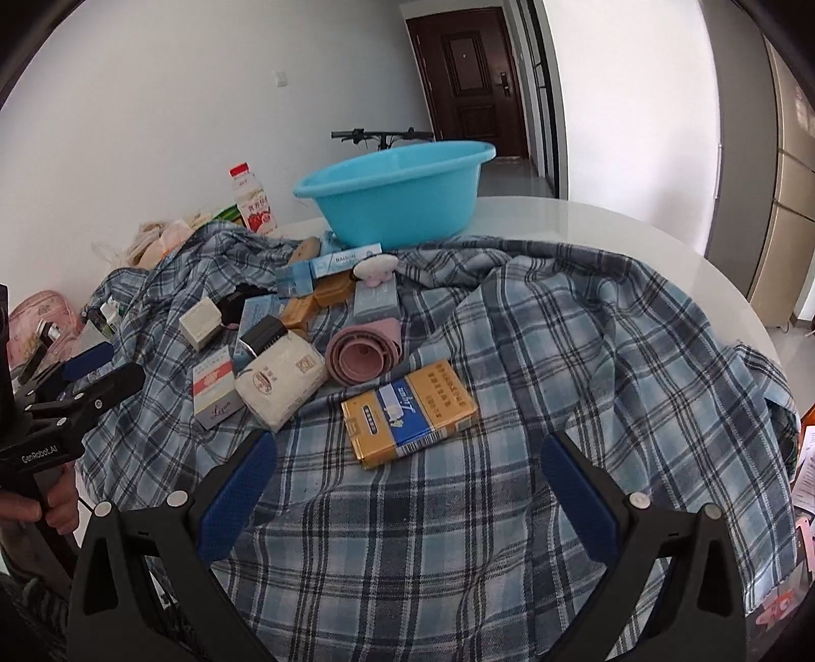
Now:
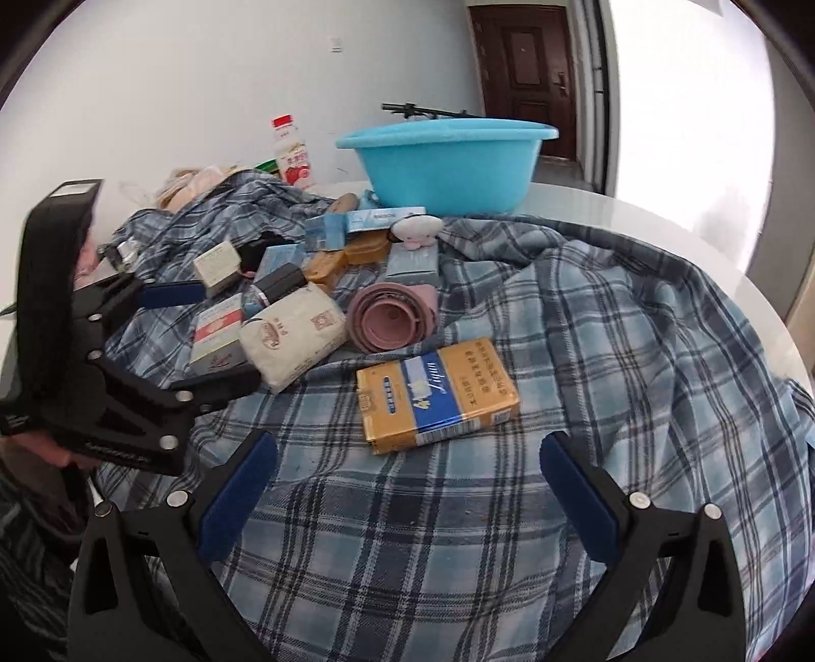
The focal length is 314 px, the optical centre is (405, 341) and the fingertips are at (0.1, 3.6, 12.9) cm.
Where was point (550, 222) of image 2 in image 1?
[494, 242]
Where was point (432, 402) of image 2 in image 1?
[405, 420]
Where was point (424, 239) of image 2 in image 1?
[383, 276]
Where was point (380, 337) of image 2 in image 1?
[356, 372]
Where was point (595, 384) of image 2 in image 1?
[545, 384]
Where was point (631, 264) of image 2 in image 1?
[575, 265]
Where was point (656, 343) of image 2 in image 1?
[599, 338]
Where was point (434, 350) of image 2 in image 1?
[402, 376]
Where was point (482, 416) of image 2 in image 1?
[447, 425]
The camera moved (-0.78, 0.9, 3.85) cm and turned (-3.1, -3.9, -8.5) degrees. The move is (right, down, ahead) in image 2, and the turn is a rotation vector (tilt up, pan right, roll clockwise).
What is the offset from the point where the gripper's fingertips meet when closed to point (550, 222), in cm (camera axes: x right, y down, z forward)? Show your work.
Match in image 1: (494, 242)
Lens distortion: too large to triangulate
Depth: about 26.4 cm
Right of the camera: about 14.0 cm
Down from the camera: about -11.5 cm
From the fingertips = (right, down, depth) - fingertips = (14.0, -11.5, 26.4) - (0.1, 3.6, 12.9) = (13.9, -15.1, 13.5) cm
Between the fingers? no
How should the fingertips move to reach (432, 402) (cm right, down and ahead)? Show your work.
Match in image 1: (405, 420)
Lens distortion: small
With the camera's turn undone = (405, 420) rotated by (3.1, 3.9, 8.5) degrees = (416, 403)
Disparity in x = 416 - 432 = -16 px
Pixels from centre = 416 - 405 = 11 px
Depth = (focal length * move right - pixels from centre * move ahead) / disparity = (314 * (-0.78) - 11 * 3.85) / (-16) = (-244.92 - 42.35) / (-16) = -287.27 / (-16) = 18.0 cm
Right of the camera = (x - centre x) * depth / focal length = (432 - 405) * 18.0 / 314 = 1.5 cm
Down from the camera = (y - centre y) * depth / focal length = (402 - 341) * 18.0 / 314 = 3.5 cm
From the fingertips = (right, down, depth) - fingertips = (1.5, 3.5, 18.0) - (0.1, 3.6, 12.9) = (1.4, -0.1, 5.1) cm
Between the fingers? no
